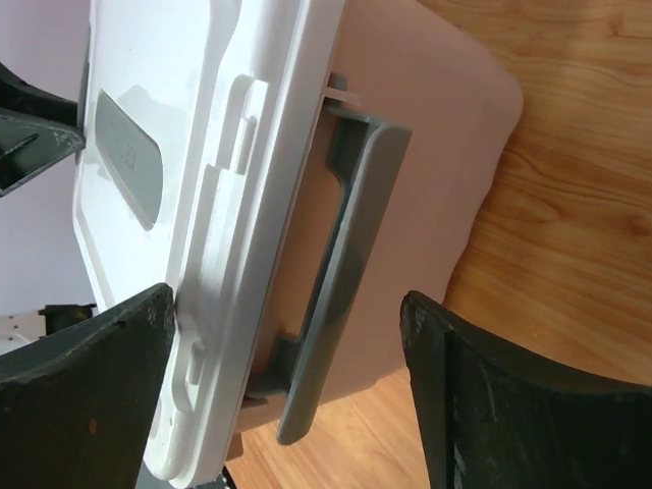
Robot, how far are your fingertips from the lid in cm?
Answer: roughly 7.5 cm
